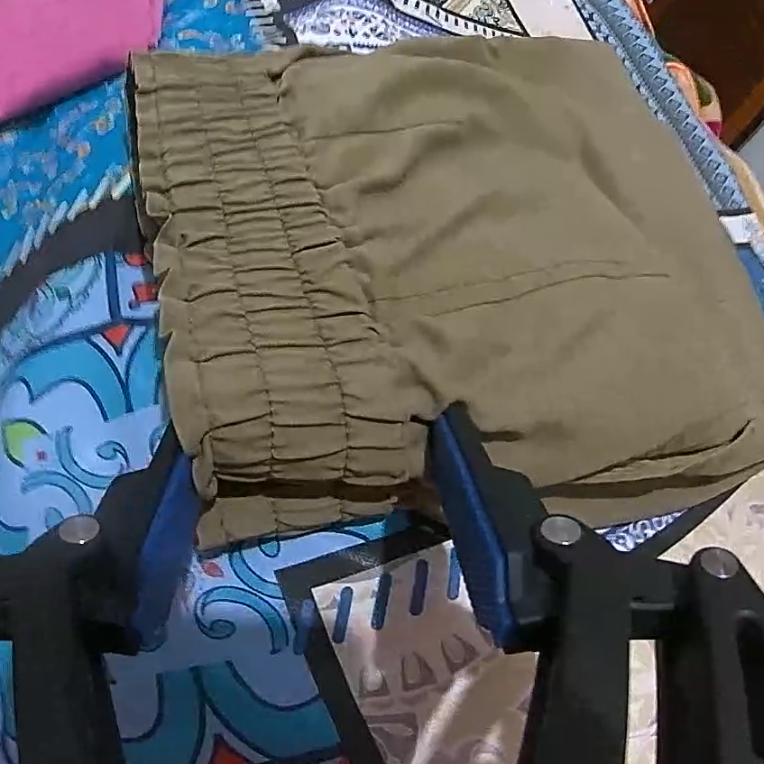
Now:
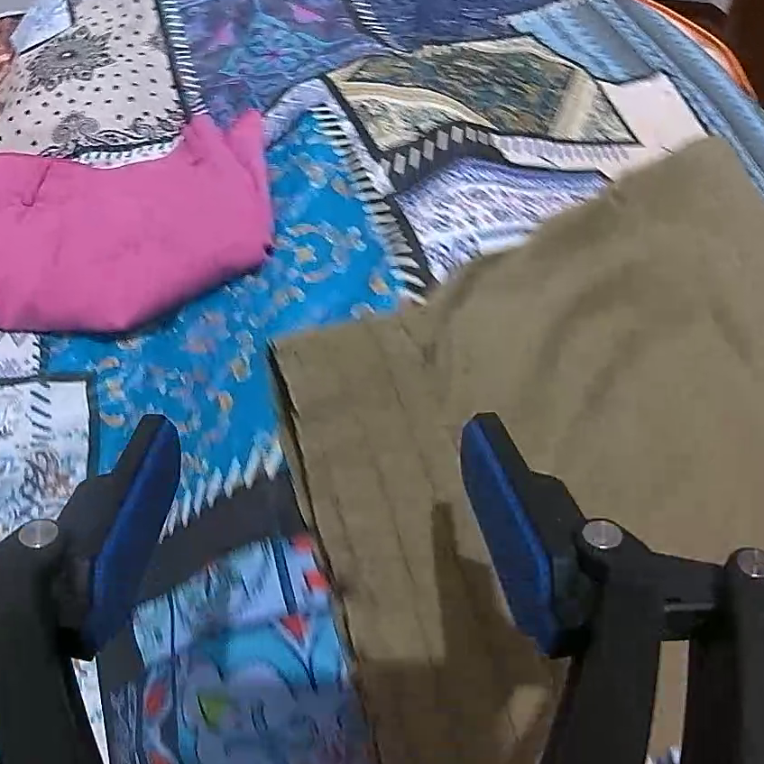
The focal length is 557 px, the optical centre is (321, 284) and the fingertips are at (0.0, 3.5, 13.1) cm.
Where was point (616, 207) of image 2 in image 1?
[489, 57]
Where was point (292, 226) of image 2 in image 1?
[178, 32]
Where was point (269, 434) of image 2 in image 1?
[121, 167]
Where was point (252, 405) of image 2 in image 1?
[109, 148]
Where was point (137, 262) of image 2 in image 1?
[24, 58]
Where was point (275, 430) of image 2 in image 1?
[126, 164]
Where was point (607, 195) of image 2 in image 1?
[482, 45]
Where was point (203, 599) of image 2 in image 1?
[26, 323]
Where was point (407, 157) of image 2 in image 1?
out of view
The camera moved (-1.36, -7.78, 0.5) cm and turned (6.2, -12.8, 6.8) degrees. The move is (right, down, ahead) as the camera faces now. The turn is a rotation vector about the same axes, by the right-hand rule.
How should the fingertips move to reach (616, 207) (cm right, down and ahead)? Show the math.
Match in image 1: (489, 57)
Lens distortion: too large to triangulate
Estimated depth ≈ 28.8 cm
Right of the camera ≈ 17.1 cm
Down from the camera ≈ -4.5 cm
From the fingertips = (right, down, depth) - fingertips = (17.1, -4.5, 28.8) - (0.0, 3.5, 13.1) = (17.1, -8.0, 15.7) cm
Is that point where the fingertips would close? no
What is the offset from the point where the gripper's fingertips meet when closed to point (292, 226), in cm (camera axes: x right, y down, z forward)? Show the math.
Match in image 1: (178, 32)
Lens distortion: too large to triangulate
Estimated depth ≈ 33.3 cm
Right of the camera = (x - centre x) · depth / focal length = (292 - 321) · 33.3 / 557 = -1.7 cm
Down from the camera = (y - centre y) · depth / focal length = (226 - 284) · 33.3 / 557 = -3.5 cm
From the fingertips = (right, down, depth) - fingertips = (-1.7, -3.5, 33.3) - (0.0, 3.5, 13.1) = (-1.7, -7.0, 20.2) cm
Is that point where the fingertips would close? no
